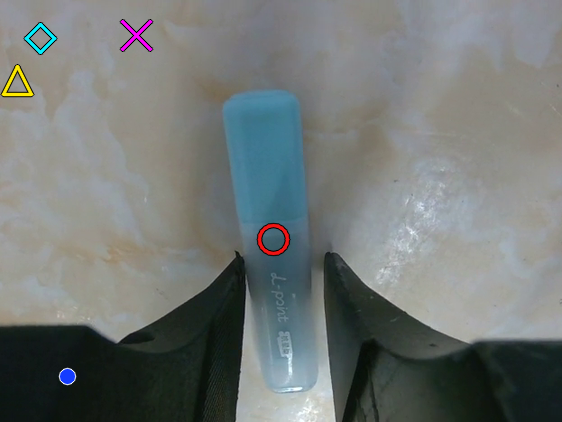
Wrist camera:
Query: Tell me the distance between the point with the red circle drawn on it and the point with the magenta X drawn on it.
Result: It comes to 8.0 centimetres.
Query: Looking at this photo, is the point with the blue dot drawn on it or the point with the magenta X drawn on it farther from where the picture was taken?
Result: My answer is the point with the magenta X drawn on it.
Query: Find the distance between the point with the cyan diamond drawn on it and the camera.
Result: The camera is 12.8 centimetres from the point with the cyan diamond drawn on it.
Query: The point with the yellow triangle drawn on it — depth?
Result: Roughly 13.2 centimetres from the viewpoint.
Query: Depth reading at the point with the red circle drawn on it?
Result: Depth: 13.1 centimetres.
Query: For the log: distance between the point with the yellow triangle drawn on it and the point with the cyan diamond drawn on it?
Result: Somewhere around 1.7 centimetres.
